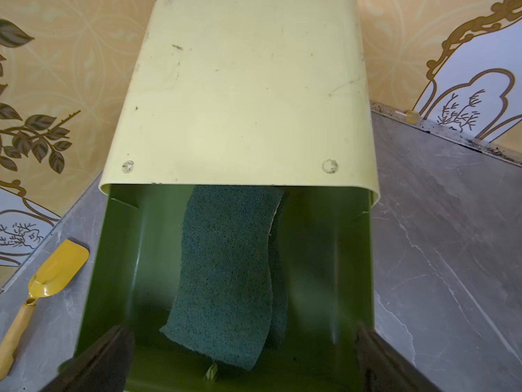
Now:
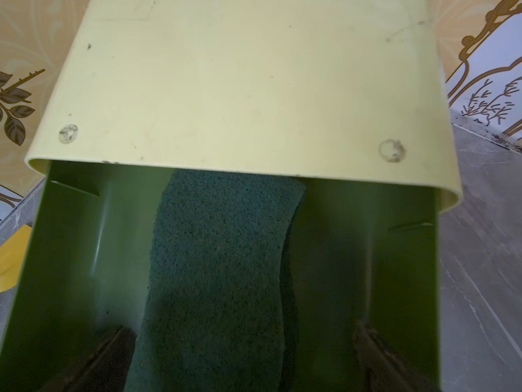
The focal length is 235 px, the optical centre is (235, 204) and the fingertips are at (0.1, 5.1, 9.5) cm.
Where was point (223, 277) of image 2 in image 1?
[231, 255]
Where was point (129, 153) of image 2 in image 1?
[167, 176]
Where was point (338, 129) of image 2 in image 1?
[297, 155]
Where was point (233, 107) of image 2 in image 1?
[231, 144]
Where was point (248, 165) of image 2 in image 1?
[241, 180]
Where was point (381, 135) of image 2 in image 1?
[324, 157]
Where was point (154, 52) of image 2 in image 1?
[178, 109]
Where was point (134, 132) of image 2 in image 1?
[169, 164]
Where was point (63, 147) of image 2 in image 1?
[126, 175]
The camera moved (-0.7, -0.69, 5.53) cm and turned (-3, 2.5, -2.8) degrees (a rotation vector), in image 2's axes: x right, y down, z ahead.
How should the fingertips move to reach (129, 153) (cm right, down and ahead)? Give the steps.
Same point in image 1: (167, 176)
Lens distortion: small
With the camera's turn undone = (167, 176) rotated by (3, -2.5, 2.8) degrees = (157, 159)
Shift in x = 157 - 129 = 28 px
Pixels from centre = 157 - 235 = -78 px
Depth = (focal length * move right - pixels from centre * move ahead) / shift = (235 * (-0.7) - (-78) * 5.53) / 28 = (-164.5 - (-431.34)) / 28 = 266.84 / 28 = 9.5 cm
Right of the camera = (x - centre x) * depth / focal length = (129 - 235) * 9.5 / 235 = -4.3 cm
Down from the camera = (y - centre y) * depth / focal length = (153 - 204) * 9.5 / 235 = -2.1 cm
From the fingertips = (right, down, depth) - fingertips = (-4.3, -2.1, 9.5) - (0.1, 5.1, 9.5) = (-4.4, -7.2, 0.0) cm
Between the fingers? no
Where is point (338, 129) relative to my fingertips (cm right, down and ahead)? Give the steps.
Same point in image 1: (297, 155)
Lens distortion: small
With the camera's turn undone = (297, 155) rotated by (3, -2.5, 2.8) degrees = (289, 145)
Shift in x = 289 - 338 = -49 px
Pixels from centre = 289 - 235 = 54 px
Depth = (focal length * move right - pixels from centre * move ahead) / shift = (235 * (-0.7) - 54 * 5.53) / (-49) = (-164.5 - 298.62) / (-49) = -463.12 / (-49) = 9.5 cm
Right of the camera ~ 4.1 cm
Down from the camera ~ -2.8 cm
From the fingertips = (right, down, depth) - fingertips = (4.1, -2.8, 9.5) - (0.1, 5.1, 9.5) = (4.0, -7.9, 0.0) cm
Between the fingers? no
